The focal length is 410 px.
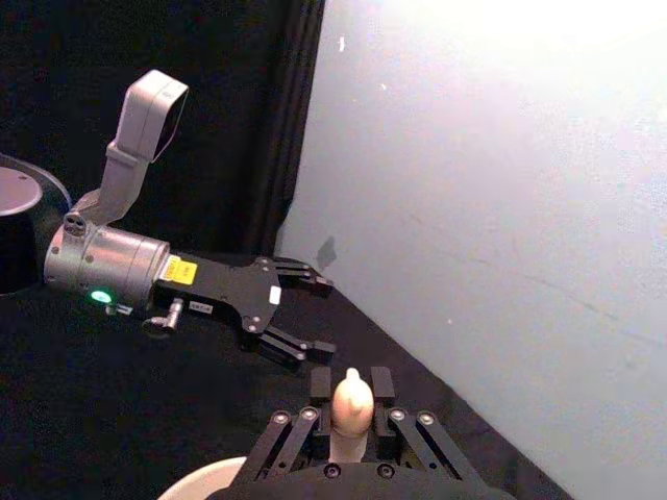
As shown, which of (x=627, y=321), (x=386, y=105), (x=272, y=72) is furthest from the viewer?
(x=272, y=72)

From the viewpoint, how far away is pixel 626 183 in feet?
1.232

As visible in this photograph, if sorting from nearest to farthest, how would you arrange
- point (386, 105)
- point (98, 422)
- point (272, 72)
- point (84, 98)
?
point (98, 422), point (386, 105), point (84, 98), point (272, 72)

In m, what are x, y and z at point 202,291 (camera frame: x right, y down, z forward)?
(-0.100, 0.032, 0.317)

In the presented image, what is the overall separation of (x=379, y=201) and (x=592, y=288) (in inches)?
14.18

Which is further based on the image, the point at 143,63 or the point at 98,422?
the point at 143,63

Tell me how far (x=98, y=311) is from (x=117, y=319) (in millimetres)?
27

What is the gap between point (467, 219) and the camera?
0.529 metres

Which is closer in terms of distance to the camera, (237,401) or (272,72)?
(237,401)

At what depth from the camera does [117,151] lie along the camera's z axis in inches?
9.57

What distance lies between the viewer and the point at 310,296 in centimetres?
71.1

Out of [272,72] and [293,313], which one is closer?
[293,313]

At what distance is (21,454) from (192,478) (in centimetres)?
15.8

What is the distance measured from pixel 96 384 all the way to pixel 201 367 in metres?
0.101

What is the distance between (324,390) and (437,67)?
571 millimetres

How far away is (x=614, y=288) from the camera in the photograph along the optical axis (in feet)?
1.242

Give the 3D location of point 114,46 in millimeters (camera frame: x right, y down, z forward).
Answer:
(-405, -380, 756)

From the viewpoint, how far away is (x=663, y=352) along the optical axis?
0.344 meters

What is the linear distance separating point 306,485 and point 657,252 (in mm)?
390

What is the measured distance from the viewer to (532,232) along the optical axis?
452 mm

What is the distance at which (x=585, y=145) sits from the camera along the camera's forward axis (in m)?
0.409

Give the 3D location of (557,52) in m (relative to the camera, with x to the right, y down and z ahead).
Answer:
(0.244, -0.214, 0.440)

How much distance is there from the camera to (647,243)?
35.8 cm
